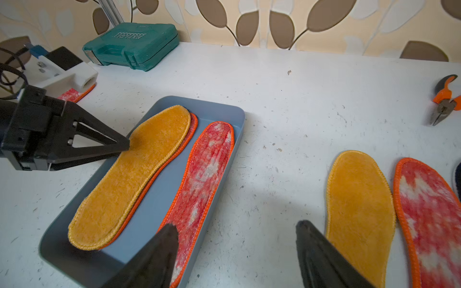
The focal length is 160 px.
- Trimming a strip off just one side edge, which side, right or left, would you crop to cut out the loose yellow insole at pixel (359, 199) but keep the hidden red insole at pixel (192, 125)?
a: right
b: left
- a
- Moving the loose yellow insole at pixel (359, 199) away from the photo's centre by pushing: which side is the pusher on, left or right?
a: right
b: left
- b
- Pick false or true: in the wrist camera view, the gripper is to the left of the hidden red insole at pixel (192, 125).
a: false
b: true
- a
